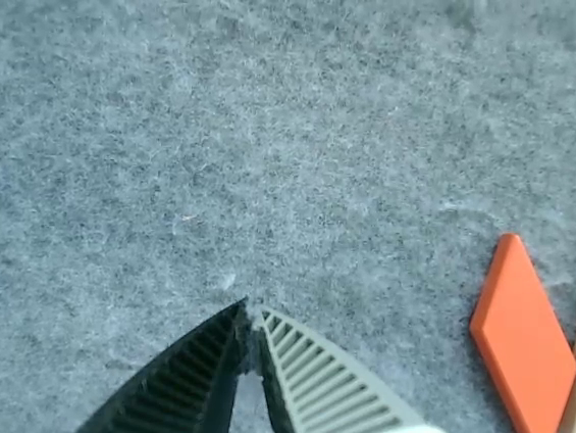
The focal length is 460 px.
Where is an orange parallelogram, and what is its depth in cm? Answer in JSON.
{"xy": [523, 346], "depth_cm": 14.9}
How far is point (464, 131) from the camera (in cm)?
15.8
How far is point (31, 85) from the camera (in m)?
0.157
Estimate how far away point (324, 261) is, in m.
0.156
